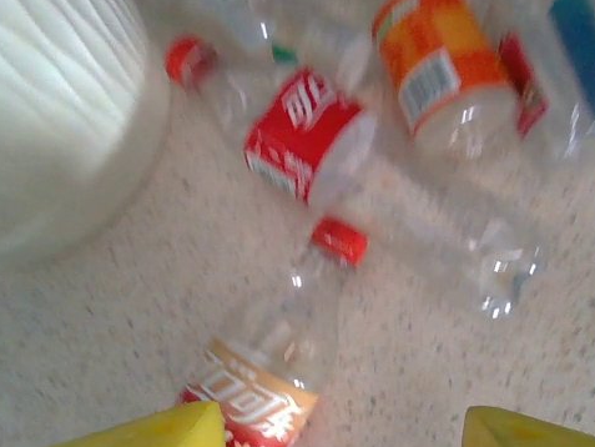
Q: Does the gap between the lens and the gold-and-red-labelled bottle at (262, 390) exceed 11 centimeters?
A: Yes
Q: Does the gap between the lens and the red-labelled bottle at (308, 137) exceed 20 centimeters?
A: Yes
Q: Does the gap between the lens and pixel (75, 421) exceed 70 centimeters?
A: No
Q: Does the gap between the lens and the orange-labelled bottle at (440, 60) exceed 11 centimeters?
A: Yes
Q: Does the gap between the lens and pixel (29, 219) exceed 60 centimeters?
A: No
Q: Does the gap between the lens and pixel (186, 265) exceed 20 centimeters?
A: Yes
